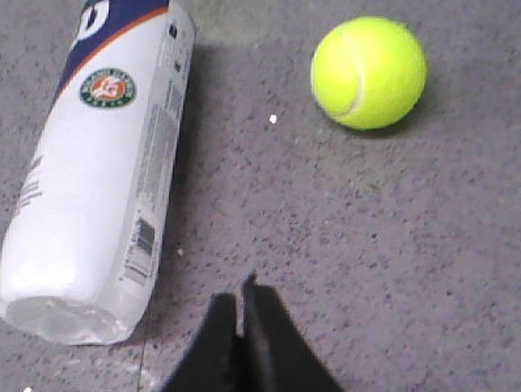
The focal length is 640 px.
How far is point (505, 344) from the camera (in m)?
0.307
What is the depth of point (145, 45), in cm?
36.1
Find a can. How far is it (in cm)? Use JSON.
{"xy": [81, 249], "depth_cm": 28.1}
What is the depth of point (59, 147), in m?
0.315
